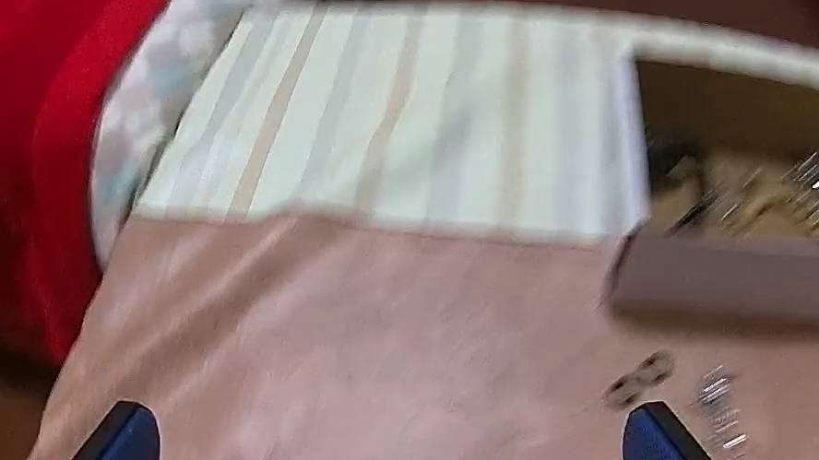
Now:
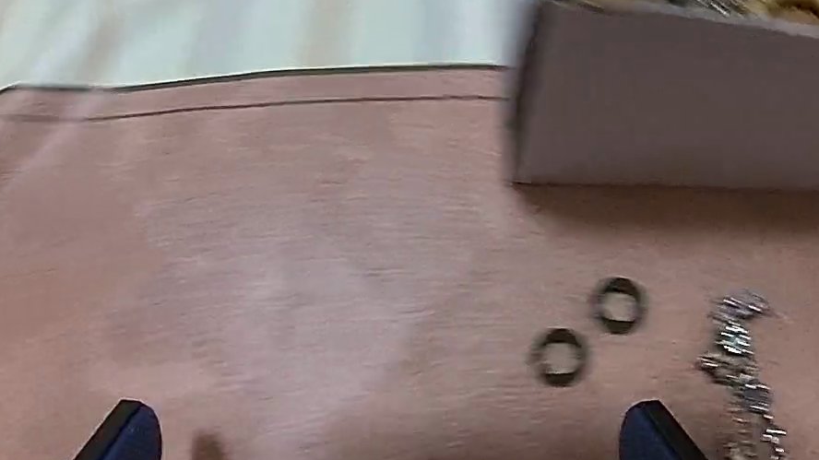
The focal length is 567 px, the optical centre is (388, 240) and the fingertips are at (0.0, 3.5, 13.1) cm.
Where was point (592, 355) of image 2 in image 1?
[638, 395]
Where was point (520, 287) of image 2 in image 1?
[606, 358]
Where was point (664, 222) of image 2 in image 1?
[689, 329]
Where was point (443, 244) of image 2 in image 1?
[567, 333]
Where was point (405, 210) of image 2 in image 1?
[548, 314]
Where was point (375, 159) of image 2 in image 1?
[534, 286]
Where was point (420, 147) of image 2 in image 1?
[560, 281]
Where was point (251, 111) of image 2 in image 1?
[465, 251]
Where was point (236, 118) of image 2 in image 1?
[456, 253]
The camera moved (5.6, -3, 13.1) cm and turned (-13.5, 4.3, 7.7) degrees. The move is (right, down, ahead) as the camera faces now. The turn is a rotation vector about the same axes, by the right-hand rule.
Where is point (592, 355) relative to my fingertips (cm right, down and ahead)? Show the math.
Same point in image 1: (638, 395)
Lens distortion: too large to triangulate
Estimated depth ≈ 12.8 cm
Right of the camera ≈ 4.9 cm
Down from the camera ≈ 2.8 cm
Offset = (right, down, depth) − fingertips = (4.9, 2.8, 12.8) − (0.0, 3.5, 13.1) = (4.9, -0.7, -0.3) cm
Between the fingers? maybe
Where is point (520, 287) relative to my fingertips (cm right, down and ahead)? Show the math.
Same point in image 1: (606, 358)
Lens distortion: too large to triangulate
Estimated depth ≈ 13.6 cm
Right of the camera = (x − centre x) × depth / focal length = (520 − 388) × 13.6 / 567 = 3.2 cm
Down from the camera = (y − centre y) × depth / focal length = (287 − 240) × 13.6 / 567 = 1.1 cm
Offset = (right, down, depth) − fingertips = (3.2, 1.1, 13.6) − (0.0, 3.5, 13.1) = (3.2, -2.4, 0.5) cm
Between the fingers? no
